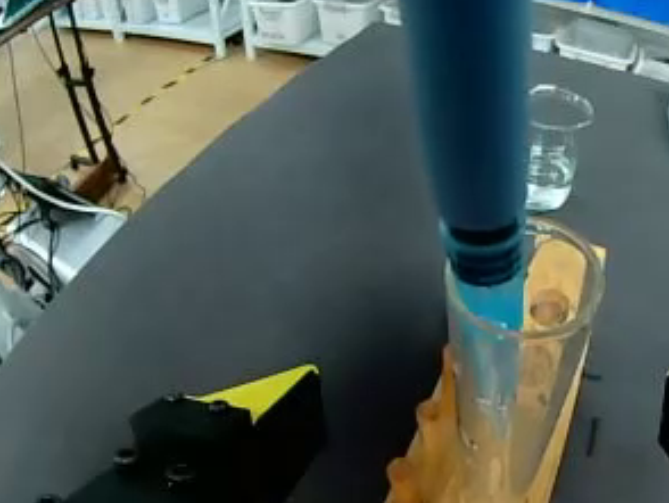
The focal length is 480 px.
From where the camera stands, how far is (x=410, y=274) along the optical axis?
1.078 feet

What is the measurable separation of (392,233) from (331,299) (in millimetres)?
74

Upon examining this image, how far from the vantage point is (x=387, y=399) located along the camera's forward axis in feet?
0.874

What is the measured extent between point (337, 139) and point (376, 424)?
0.280 m

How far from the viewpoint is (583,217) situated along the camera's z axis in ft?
1.118

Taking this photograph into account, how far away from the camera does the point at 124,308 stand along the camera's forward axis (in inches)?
13.41

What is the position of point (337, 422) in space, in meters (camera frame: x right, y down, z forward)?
(-0.003, 0.096, 0.262)

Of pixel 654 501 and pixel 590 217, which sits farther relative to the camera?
pixel 590 217

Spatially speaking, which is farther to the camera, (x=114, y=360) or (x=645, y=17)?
(x=645, y=17)

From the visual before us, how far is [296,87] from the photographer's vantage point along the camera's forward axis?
53.9 centimetres

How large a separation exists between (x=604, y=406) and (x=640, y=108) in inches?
15.09

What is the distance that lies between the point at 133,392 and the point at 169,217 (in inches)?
6.41

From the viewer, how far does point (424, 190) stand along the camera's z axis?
387 millimetres

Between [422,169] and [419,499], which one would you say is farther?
[422,169]

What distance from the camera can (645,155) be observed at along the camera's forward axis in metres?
0.384

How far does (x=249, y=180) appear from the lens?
16.67 inches

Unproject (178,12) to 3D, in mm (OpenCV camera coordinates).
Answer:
(-1069, -1386, 2618)

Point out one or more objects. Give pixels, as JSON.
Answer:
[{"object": "test tube", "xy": [508, 383]}]
